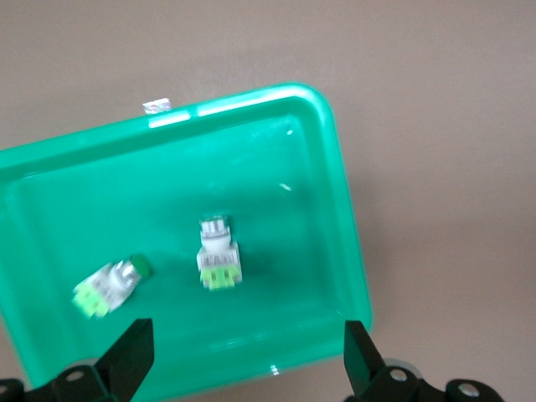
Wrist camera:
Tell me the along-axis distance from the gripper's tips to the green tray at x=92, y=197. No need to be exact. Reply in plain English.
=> Around 150 mm to go.
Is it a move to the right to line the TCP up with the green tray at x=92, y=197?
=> no
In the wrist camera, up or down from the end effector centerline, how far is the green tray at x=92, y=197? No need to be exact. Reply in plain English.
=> Approximately 56 mm up.
